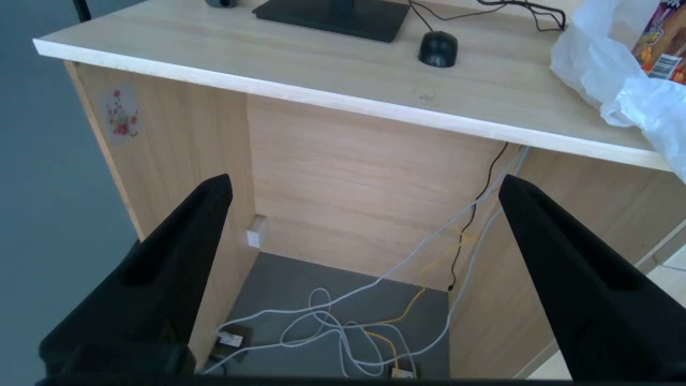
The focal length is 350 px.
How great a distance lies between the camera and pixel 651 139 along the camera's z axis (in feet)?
1.113

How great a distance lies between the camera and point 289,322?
1133 millimetres

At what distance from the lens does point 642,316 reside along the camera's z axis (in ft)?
0.252

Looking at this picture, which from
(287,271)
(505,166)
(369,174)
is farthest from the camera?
(287,271)

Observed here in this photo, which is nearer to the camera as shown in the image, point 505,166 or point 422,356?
point 505,166

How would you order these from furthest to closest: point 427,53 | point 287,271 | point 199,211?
point 287,271 → point 427,53 → point 199,211

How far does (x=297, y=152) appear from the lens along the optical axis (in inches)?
38.37

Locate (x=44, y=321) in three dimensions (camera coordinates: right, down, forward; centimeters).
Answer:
(-90.3, 34.6, 104.2)

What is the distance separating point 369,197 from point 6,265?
1209 millimetres

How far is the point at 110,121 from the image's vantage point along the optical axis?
493 mm

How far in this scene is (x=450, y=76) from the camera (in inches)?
17.30

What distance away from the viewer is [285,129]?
92.9cm

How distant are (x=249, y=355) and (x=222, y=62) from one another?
0.908 m

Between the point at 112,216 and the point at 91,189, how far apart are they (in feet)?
0.556

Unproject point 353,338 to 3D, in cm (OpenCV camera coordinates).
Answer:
(1.6, 42.5, 112.1)

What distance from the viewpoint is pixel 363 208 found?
1076 millimetres

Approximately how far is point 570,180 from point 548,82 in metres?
0.268

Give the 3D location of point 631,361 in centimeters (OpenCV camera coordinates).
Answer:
(5.9, 3.3, 7.4)

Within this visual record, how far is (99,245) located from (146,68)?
1104mm

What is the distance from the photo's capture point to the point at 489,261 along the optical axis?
942 mm

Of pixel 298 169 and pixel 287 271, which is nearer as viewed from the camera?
pixel 298 169

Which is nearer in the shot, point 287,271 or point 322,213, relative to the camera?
point 322,213

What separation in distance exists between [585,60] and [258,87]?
0.363m
